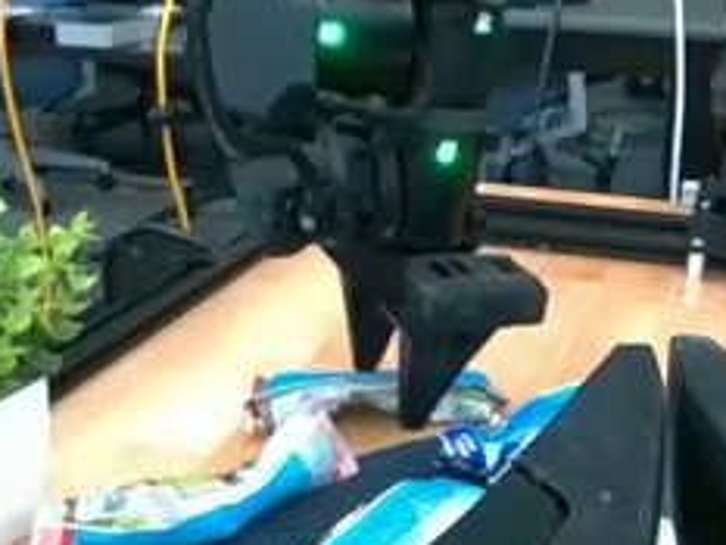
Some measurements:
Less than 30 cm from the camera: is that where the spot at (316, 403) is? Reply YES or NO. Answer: NO
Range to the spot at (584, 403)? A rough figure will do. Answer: 9 cm
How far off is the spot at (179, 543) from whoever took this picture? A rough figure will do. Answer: 40 cm
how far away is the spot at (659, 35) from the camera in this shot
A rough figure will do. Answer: 100 cm
